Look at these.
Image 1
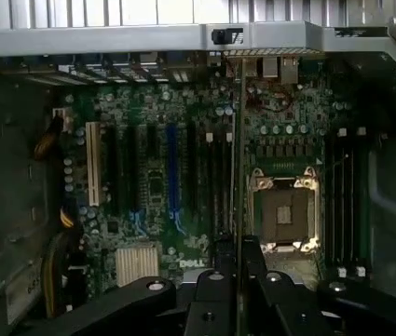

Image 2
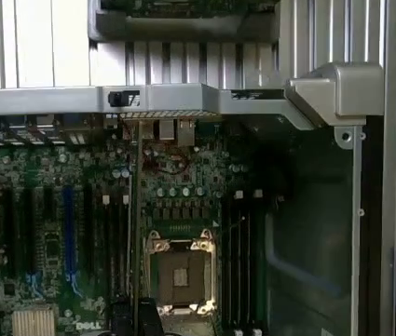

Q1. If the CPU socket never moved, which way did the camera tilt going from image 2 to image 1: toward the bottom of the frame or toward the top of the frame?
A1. Toward the bottom of the frame

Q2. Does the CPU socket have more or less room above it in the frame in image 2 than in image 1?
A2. More

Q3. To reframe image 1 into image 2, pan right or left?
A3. Right

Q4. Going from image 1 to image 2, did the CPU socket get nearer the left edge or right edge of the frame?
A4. Left edge

